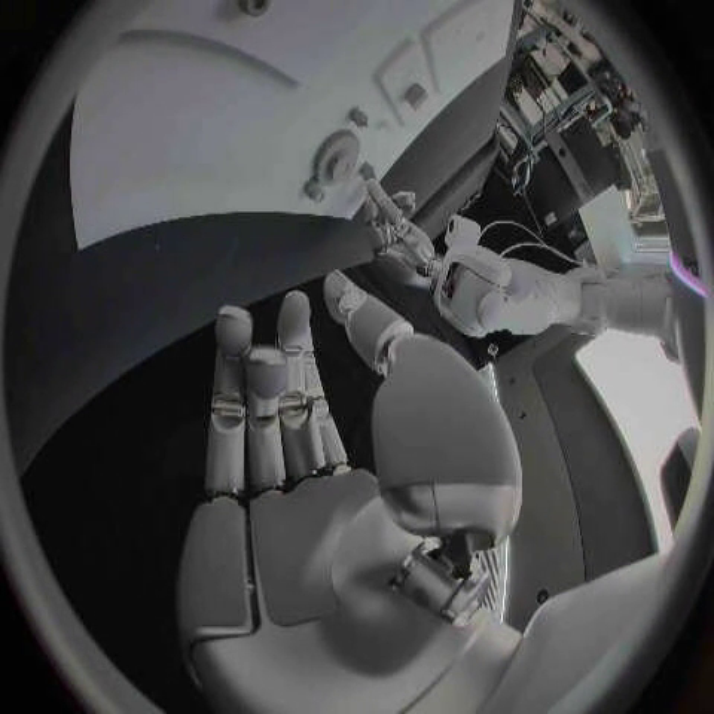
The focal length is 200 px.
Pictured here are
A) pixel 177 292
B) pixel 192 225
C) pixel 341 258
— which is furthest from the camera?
pixel 341 258

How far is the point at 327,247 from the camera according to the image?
1.376ft

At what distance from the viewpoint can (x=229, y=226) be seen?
0.558ft

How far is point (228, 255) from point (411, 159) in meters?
0.36

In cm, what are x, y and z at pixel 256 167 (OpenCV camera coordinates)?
(-8.3, -13.3, 13.5)

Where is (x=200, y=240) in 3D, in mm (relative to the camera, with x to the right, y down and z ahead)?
(-146, -90, 149)

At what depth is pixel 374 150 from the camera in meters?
0.23

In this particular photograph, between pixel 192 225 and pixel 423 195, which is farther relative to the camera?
pixel 423 195

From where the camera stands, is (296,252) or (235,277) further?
(296,252)

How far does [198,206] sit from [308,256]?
0.28 metres

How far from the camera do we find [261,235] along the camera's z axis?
22.3cm

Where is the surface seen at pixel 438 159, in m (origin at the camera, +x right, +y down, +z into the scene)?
(0.215, -0.390, 0.378)

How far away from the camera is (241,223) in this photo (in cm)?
18.1

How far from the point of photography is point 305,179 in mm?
193

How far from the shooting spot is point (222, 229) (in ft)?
0.54

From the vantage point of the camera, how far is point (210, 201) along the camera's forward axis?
4.96 inches

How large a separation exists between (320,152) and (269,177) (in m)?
0.06

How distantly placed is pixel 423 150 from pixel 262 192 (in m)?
0.33

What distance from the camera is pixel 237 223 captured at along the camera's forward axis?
17.5 centimetres

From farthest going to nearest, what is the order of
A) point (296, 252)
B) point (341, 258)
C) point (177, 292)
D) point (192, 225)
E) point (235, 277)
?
point (341, 258) → point (296, 252) → point (235, 277) → point (177, 292) → point (192, 225)

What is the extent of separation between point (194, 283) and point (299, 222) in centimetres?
16.0

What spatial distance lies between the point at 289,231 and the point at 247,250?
0.227ft

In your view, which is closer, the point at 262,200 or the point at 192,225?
the point at 192,225
